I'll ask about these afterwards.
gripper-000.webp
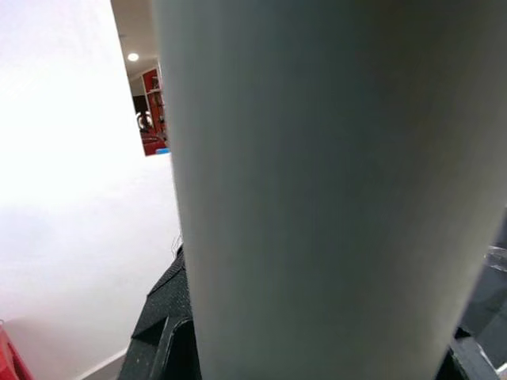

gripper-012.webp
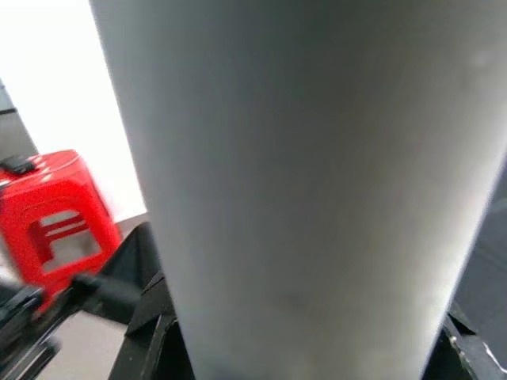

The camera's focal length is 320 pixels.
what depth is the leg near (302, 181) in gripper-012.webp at 4.1 cm, roughly.
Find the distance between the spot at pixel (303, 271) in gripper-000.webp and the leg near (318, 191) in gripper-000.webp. roughly 1.3 cm
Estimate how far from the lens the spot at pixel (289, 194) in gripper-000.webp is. Looks like 5.0 cm.
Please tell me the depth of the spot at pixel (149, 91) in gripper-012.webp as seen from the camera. About 4.0 cm from the camera.
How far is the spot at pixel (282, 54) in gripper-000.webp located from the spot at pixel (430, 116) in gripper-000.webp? Approximately 2.4 cm.
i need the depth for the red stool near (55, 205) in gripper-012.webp Approximately 89.9 cm.
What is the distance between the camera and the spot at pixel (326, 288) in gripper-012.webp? 4.8 cm or so.
